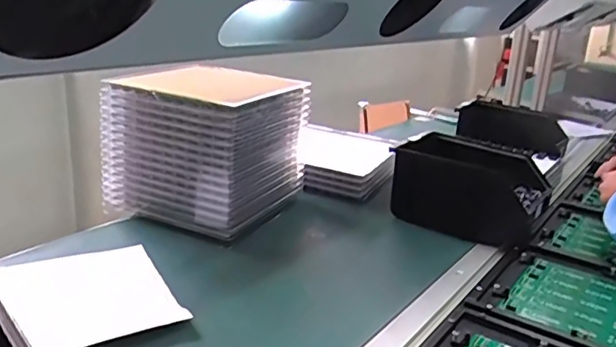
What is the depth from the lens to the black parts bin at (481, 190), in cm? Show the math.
Opposite edges: (391, 149), (551, 192)
Physical size parallel to the image plane ≈ 26.7 cm
Apparent size = √((551 − 391)² + (192 − 149)²) = 166 px
Focal length ≈ 560 px
Distance from the camera = focal length × physical size / apparent size = 560 × 26.7 / 166 = 90.1 cm
